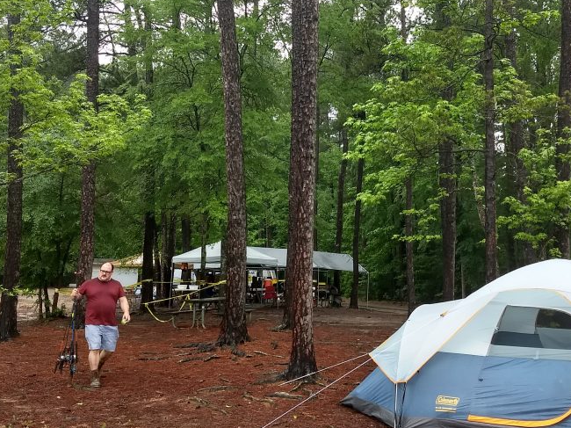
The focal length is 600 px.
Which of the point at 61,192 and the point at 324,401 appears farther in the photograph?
the point at 61,192

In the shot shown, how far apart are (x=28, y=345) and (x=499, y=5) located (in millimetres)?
11829

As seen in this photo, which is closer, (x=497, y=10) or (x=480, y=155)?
(x=497, y=10)

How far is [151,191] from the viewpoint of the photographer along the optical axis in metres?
17.2

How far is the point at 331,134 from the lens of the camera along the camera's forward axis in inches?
1133

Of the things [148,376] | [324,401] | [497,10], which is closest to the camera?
[324,401]

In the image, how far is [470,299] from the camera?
6.98m

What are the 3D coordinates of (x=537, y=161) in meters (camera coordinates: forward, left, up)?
(11.44, -4.85, 1.02)

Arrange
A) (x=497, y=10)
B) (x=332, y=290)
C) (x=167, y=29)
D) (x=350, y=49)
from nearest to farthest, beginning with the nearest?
(x=497, y=10)
(x=167, y=29)
(x=350, y=49)
(x=332, y=290)

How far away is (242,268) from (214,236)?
72.6ft

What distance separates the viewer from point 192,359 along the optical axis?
1077cm

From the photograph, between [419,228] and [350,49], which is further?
[419,228]

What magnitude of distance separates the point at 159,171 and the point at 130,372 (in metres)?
7.67

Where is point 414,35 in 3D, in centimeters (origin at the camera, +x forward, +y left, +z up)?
(1626, -348, 481)

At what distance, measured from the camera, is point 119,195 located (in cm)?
1791

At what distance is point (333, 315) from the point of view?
2074cm

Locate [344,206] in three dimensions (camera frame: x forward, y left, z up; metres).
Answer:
(36.91, -3.65, 0.48)

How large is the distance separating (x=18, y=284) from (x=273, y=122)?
7.14m

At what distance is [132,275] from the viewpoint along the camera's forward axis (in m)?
47.6

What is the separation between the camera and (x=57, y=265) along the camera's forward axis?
18.0 meters

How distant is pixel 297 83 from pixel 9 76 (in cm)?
539

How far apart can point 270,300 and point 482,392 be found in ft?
63.9

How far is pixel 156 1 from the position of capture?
48.8ft
